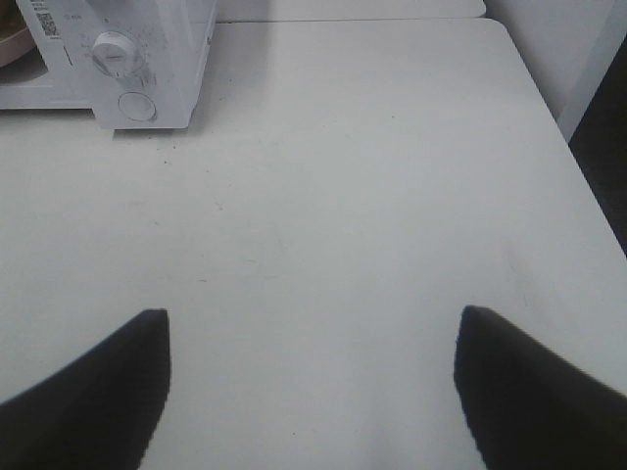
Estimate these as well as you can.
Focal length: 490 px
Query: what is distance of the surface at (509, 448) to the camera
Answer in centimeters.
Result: Roughly 9.5 cm.
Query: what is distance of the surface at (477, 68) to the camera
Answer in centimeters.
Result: Roughly 61.0 cm.
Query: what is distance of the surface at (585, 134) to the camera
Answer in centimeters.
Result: Roughly 61.2 cm.
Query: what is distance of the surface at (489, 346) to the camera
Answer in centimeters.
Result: Roughly 10.2 cm.
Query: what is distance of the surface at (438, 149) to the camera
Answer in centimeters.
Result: Roughly 51.6 cm.
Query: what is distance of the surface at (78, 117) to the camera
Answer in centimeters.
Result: Roughly 55.3 cm.
